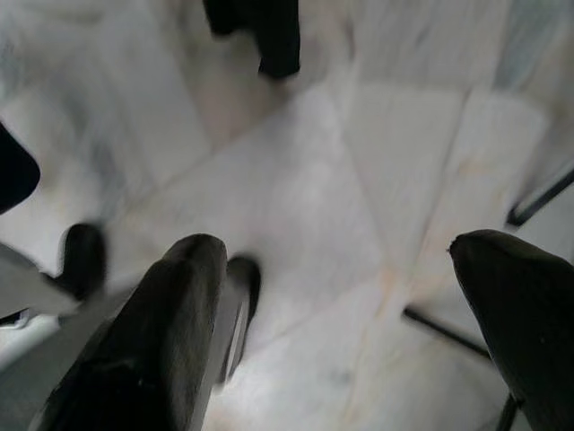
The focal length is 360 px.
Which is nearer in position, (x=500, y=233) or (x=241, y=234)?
(x=500, y=233)

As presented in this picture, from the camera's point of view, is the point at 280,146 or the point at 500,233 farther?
the point at 280,146

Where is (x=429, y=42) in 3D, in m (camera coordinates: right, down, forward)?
(0.242, -0.282, 0.610)

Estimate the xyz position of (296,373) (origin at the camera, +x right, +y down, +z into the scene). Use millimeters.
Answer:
(19, 306, 669)

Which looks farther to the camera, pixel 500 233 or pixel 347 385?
pixel 347 385

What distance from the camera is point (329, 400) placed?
2.230 feet

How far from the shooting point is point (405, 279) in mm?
653

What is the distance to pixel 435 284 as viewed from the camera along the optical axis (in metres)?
0.656

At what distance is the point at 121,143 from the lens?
1.989 ft

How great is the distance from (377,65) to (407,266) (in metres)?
0.354

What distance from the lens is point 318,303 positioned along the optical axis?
651 millimetres

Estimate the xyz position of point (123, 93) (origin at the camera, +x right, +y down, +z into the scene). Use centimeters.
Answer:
(-26.9, -19.1, 59.7)

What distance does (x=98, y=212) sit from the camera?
619 mm

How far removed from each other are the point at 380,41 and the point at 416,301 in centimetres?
45.9

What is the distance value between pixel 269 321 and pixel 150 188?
0.315 m

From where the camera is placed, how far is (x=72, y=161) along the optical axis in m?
0.607

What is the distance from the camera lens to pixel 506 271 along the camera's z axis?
0.256ft

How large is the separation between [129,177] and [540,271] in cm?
63.2

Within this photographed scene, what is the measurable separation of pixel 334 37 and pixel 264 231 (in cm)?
34.6

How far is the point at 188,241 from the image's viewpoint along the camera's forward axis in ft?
0.296

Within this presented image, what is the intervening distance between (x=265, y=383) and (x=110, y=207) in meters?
0.421
